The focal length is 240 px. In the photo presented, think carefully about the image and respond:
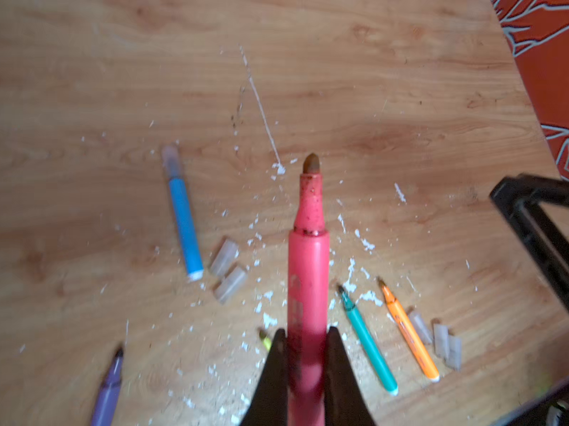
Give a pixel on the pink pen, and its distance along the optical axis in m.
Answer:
(308, 265), 0.080 m

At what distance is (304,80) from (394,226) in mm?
229

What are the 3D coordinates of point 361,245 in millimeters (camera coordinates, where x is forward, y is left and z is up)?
(302, -99, -38)

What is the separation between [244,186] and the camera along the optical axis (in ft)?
0.938

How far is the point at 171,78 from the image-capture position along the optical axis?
0.959 ft

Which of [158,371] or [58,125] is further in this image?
[58,125]

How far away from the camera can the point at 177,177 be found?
0.860 feet

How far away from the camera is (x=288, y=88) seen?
0.325 metres

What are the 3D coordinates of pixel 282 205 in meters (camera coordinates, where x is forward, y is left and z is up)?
(0.291, 0.000, 0.010)

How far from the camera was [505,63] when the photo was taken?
1.470 ft

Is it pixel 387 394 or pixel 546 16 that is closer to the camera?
pixel 387 394

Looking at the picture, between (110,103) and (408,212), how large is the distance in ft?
1.267

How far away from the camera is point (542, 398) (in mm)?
315

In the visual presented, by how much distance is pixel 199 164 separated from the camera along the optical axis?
11.02 inches

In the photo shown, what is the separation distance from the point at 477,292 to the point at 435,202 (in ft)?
0.432

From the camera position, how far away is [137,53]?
0.289m

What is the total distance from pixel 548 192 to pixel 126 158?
1.141 feet

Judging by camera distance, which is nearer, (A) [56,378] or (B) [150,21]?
(A) [56,378]

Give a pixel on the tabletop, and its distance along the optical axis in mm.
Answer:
(398, 92), 367 mm
